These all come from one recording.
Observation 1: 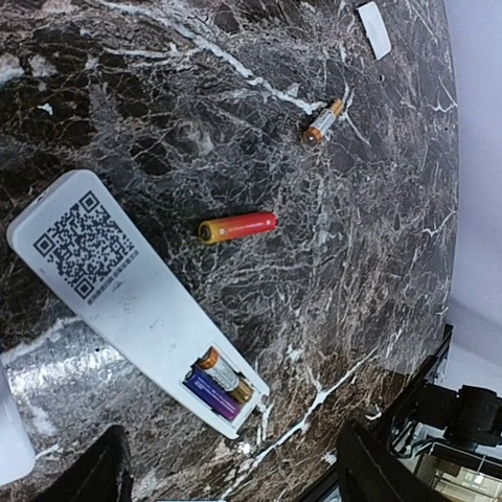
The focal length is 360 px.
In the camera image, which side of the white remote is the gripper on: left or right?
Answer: right
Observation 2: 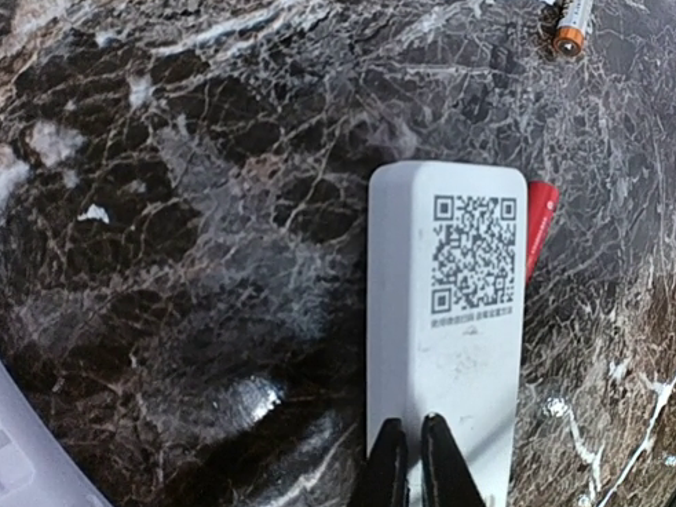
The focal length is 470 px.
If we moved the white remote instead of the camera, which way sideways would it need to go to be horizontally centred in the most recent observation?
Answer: left
